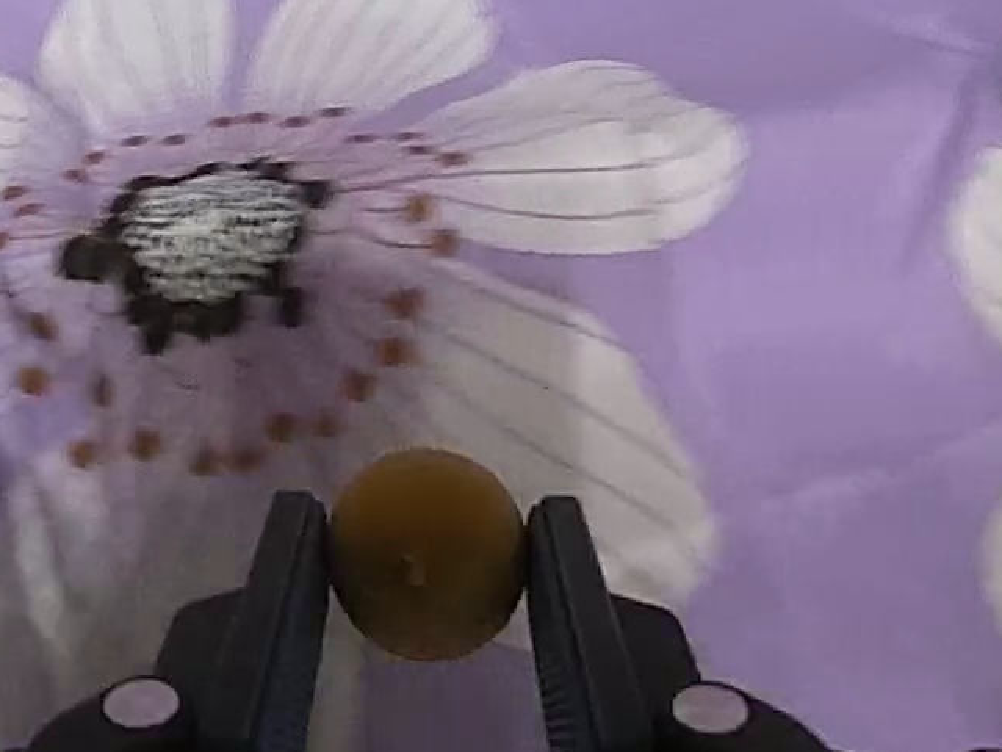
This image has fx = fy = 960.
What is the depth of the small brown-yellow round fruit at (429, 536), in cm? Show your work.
Actual span ≈ 2.6 cm
Endpoints: (429, 448), (429, 661)
Apparent span = 661 − 448 = 213 px
Distance from the camera = focal length × actual span / apparent span = 960 × 2.6 / 213 = 11.7 cm
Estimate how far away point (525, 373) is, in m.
0.200
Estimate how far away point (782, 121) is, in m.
0.221
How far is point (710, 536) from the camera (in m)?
0.190
